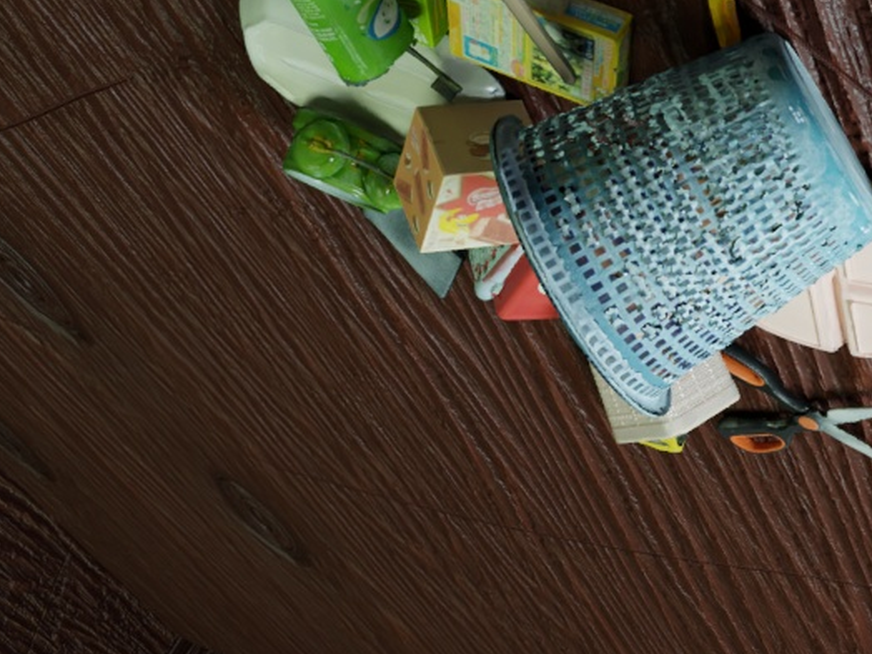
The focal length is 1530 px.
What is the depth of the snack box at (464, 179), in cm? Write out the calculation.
Edge pixels: (462, 101), (462, 250)
Actual size ≈ 11.9 cm
Apparent size = 250 - 101 = 149 px
Depth = focal length × actual size / apparent size = 1530 × 11.9 / 149 = 122.2 cm
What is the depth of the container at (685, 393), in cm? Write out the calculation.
Edge pixels: (601, 400), (739, 392)
Actual size ≈ 12.0 cm
Apparent size = √((739 - 601)² + (400 - 392)²) = 138 px
Depth = focal length × actual size / apparent size = 1530 × 12.0 / 138 = 133.0 cm
